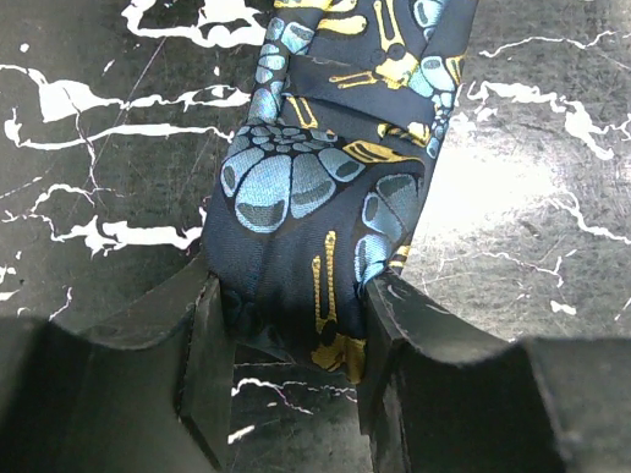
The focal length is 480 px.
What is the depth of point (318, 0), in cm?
15.5
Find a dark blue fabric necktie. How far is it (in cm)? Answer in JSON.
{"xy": [321, 191], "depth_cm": 11.0}
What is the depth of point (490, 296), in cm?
15.7
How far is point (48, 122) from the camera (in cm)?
15.8
